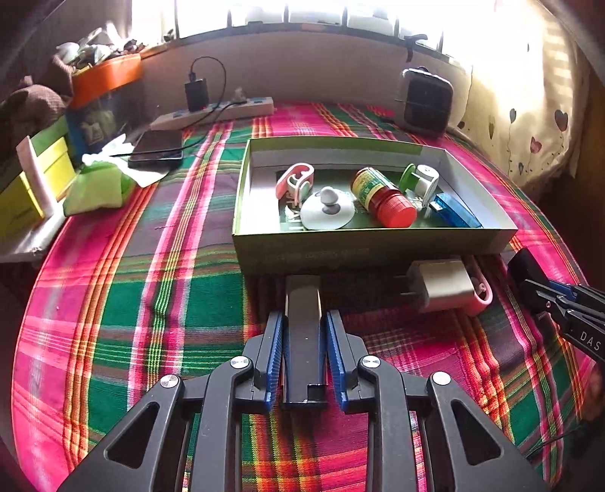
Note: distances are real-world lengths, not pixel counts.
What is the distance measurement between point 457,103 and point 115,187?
2.596ft

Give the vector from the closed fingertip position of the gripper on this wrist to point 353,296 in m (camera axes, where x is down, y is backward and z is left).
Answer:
(-0.010, -0.013, -0.033)

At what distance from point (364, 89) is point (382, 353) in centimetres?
61.0

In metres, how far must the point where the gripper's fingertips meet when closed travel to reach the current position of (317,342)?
0.025

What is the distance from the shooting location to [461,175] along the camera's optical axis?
0.214m

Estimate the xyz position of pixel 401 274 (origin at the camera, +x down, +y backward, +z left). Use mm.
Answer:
(12, -154, -71)

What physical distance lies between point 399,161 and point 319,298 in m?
0.211

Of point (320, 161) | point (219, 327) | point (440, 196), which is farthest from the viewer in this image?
point (320, 161)

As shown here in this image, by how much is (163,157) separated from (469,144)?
0.631m

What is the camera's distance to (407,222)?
6.42 inches

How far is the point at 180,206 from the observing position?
0.652 feet

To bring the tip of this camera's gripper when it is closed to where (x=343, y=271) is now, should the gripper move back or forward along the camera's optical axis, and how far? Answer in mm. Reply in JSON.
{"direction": "forward", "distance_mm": 24}

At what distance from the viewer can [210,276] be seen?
149 mm

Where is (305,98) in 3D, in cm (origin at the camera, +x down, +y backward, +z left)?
(-39.9, -48.6, -0.9)

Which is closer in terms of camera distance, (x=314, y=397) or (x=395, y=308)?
(x=314, y=397)

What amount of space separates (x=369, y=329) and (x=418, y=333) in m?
0.033

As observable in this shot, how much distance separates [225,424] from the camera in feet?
0.164

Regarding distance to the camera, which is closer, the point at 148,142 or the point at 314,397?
the point at 314,397

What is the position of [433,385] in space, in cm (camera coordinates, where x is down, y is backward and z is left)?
(4.3, -6.1, -4.4)

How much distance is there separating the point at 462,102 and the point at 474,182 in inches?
19.85

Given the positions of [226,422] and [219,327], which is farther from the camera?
[219,327]

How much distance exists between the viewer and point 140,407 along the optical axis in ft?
0.164

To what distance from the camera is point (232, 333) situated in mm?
124

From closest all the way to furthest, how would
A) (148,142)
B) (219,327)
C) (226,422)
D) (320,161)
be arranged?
(226,422)
(219,327)
(320,161)
(148,142)

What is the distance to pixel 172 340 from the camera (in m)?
0.118

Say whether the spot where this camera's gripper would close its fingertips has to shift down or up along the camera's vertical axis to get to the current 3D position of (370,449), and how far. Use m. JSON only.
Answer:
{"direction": "down", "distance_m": 0.021}

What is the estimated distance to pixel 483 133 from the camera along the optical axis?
449mm
